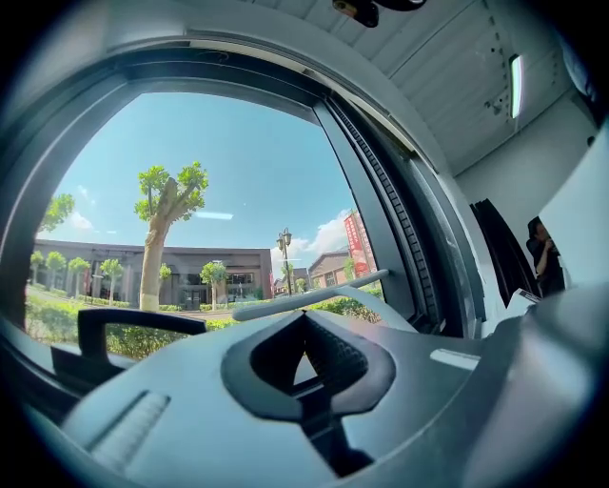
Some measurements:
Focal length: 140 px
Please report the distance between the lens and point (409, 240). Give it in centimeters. 19.9
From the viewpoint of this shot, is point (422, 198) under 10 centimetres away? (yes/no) no
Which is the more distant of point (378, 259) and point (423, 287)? point (378, 259)
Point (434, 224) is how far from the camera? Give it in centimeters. 19.5
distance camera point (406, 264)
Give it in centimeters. 19.8
